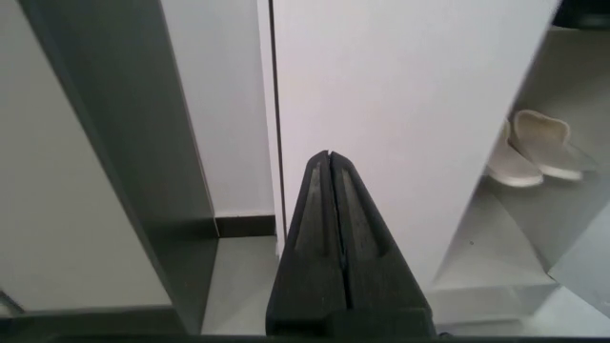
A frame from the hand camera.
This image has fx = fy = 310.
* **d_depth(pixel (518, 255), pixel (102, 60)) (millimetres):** 275
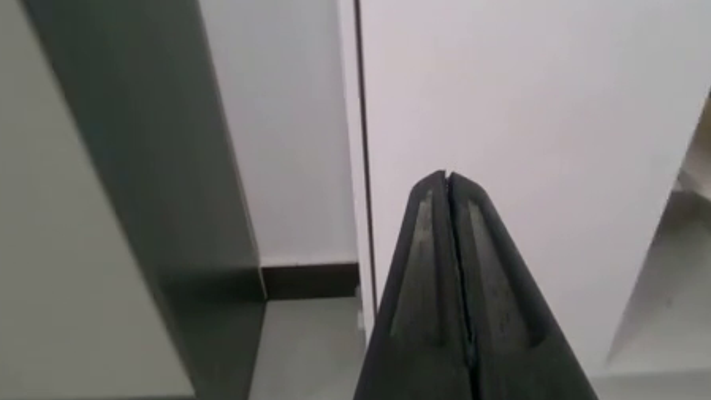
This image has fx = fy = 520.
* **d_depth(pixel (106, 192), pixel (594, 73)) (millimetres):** 71
